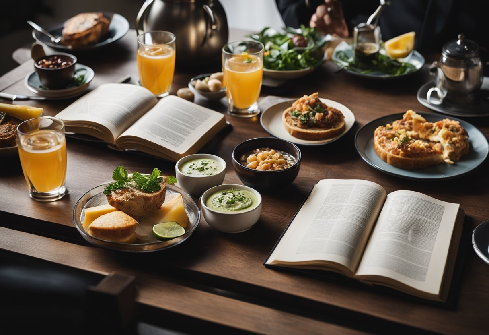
The surface at (187, 66) — depth?
1: 103 cm 2: 322 cm 3: 182 cm
Answer:
3: 182 cm
The toasted bread slice at (420, 142) — depth?
1: 509 cm 2: 991 cm 3: 262 cm 4: 135 cm
Answer:
4: 135 cm
The surface at (324, 25) — depth?
1: 192 cm 2: 1569 cm 3: 387 cm 4: 779 cm
Answer:
1: 192 cm
The glass serving plate at (141, 230) — depth?
1: 170 cm 2: 115 cm
Answer:
2: 115 cm
The plate with bread slice at (135, 213) — depth?
1: 115 cm 2: 53 cm
Answer:
1: 115 cm
The book page at (332, 223) — depth?
1: 242 cm 2: 168 cm 3: 349 cm 4: 116 cm
Answer:
4: 116 cm
With the open book at (374, 236) as zero, what's the depth of the surface at (327, 128)?
1: 31 cm 2: 54 cm 3: 93 cm 4: 18 cm
Answer:
1: 31 cm
Kindly provide the distance between the book page at (332, 223) and the plate with bread slice at (135, 213).
1: 15 cm 2: 31 cm 3: 7 cm
Answer:
2: 31 cm
